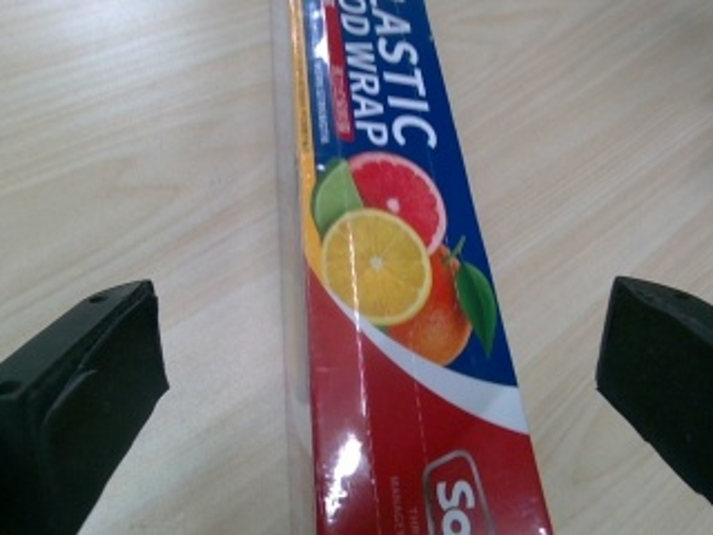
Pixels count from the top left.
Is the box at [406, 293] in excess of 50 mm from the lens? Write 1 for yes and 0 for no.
1
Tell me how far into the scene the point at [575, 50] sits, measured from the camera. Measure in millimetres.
271 mm
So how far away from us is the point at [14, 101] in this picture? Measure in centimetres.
18.5 cm
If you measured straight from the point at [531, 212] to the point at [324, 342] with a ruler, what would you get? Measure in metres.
0.140 m
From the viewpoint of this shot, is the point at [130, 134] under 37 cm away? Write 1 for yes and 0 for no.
1
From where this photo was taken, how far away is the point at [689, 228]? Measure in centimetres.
22.9 cm
